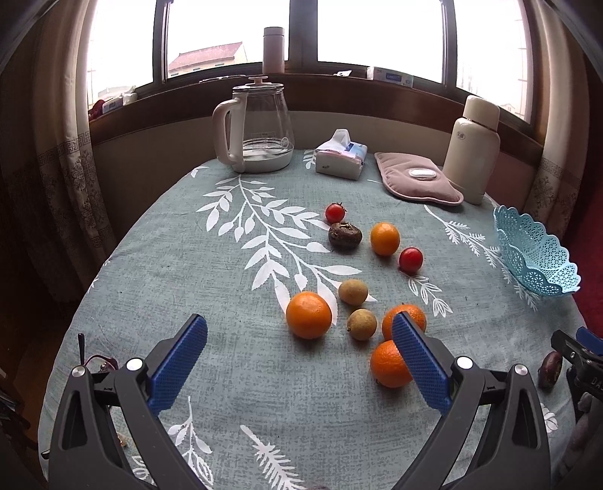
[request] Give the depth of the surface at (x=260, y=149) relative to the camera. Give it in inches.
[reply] 18.6
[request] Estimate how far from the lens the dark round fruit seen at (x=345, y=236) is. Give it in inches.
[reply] 10.8
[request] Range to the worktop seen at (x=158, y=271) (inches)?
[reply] 9.3
